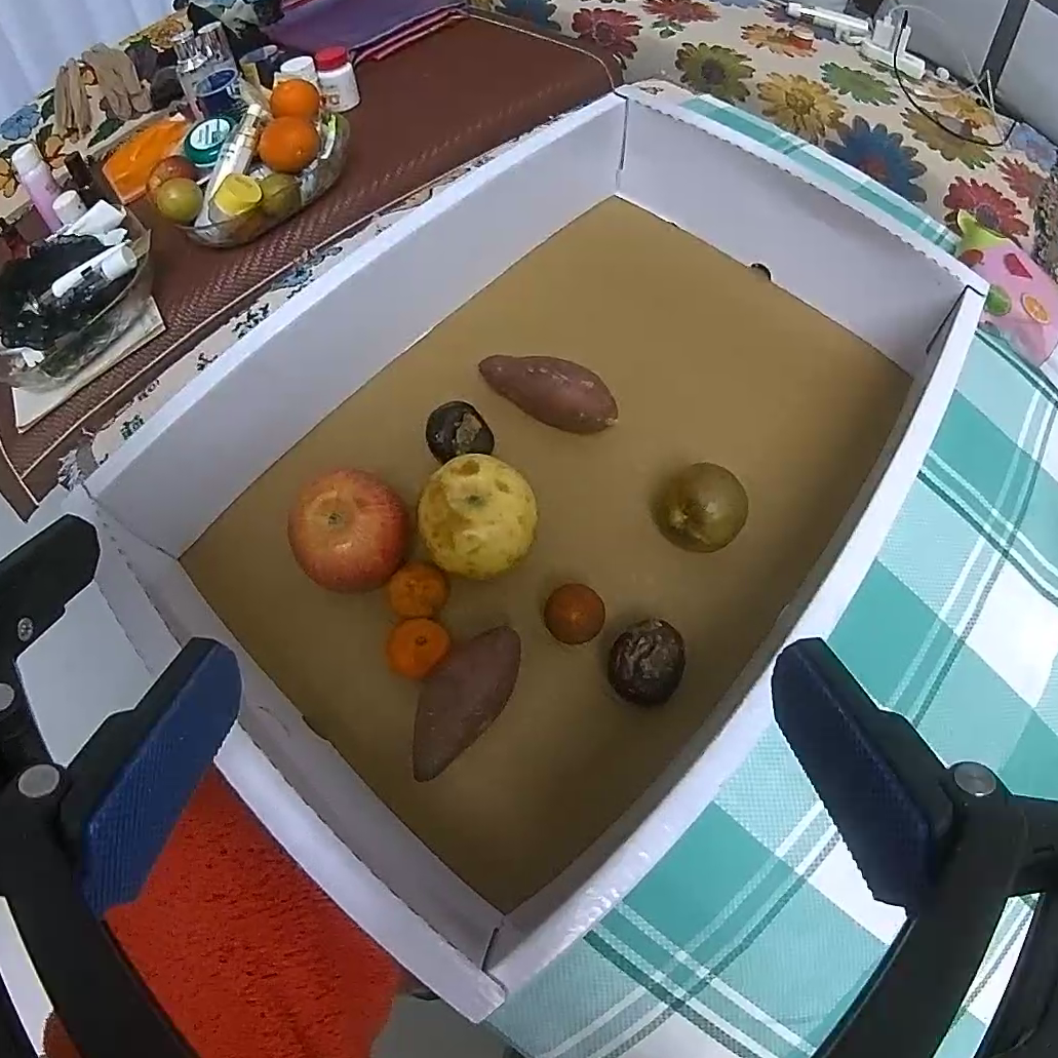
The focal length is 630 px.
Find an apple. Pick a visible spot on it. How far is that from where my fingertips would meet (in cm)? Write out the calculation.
Where the fingertips would meet: pixel (507, 634), depth ≈ 12.9 cm
Apple: pixel (347, 527), depth ≈ 31.2 cm
Ahead = object depth − fingertip depth = 31.2 − 12.9 = 18.3 cm
Right of the fingertips ≈ -8.0 cm
Down from the fingertips ≈ -0.2 cm
Straight-line distance = √(ahead² + right² + down²) = √(18.3² + (-8.0)² + (-0.2)²) = 20.0 cm
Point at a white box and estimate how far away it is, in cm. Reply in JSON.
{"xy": [935, 382], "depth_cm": 28.2}
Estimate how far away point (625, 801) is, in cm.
28.5
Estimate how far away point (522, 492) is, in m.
0.327
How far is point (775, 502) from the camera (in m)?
0.359
